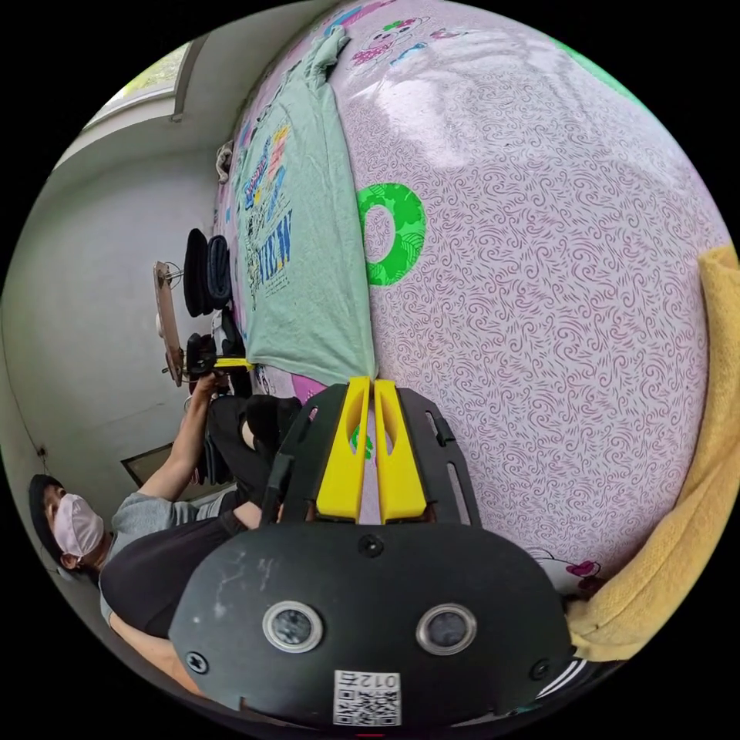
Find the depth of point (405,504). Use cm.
6.2 centimetres

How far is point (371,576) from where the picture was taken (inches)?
1.5 inches

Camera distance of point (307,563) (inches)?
1.6 inches

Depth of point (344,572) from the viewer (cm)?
3.9 centimetres

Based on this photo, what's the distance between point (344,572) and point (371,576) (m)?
0.007 metres

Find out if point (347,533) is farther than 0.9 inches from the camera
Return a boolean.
true

